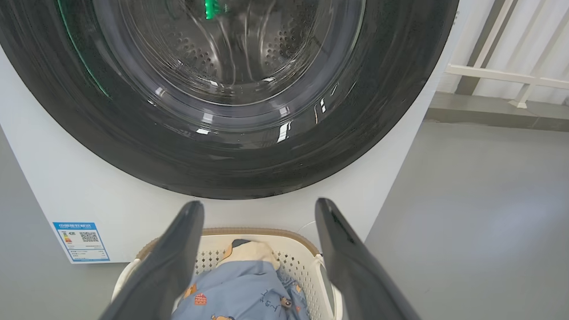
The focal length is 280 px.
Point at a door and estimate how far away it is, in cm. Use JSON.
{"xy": [388, 103], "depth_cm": 34.3}
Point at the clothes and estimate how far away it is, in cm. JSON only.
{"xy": [245, 308], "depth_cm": 38.8}
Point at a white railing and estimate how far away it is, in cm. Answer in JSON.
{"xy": [542, 80], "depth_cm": 126.2}
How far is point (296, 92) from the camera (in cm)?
38.6
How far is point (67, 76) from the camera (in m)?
0.299
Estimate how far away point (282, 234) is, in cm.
47.5
